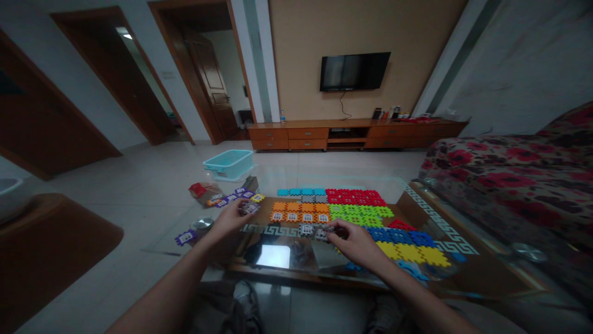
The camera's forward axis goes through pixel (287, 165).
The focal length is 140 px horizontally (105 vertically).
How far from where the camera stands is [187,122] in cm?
239.4

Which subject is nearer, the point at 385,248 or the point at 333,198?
the point at 385,248

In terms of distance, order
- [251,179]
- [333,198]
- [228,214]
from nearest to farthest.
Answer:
[228,214] < [333,198] < [251,179]

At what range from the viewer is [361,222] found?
1.561 feet

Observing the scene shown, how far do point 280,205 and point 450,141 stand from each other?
1231 millimetres

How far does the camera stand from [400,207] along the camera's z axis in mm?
908

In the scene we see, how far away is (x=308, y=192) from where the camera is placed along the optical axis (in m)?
0.64

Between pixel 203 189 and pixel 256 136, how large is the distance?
1.14 meters

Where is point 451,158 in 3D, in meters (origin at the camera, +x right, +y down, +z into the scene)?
(1.041, -0.063, 0.913)

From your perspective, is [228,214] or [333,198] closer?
[228,214]

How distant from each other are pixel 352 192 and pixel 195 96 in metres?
2.61

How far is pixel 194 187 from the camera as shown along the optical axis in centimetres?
127.2

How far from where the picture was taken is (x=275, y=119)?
214.0cm

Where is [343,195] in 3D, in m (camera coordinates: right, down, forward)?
(0.233, 0.162, 0.613)

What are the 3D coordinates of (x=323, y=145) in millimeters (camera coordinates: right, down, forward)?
(471, -372, 1960)

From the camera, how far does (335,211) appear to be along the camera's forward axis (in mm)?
525

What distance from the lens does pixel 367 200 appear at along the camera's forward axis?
57.3 cm

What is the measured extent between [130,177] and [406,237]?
9.388ft

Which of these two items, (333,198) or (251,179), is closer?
(333,198)

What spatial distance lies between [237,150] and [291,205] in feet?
1.84

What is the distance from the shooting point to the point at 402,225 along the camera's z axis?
1.498 ft

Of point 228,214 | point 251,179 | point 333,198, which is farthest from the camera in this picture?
point 251,179

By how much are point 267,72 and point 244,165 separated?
67.72 inches
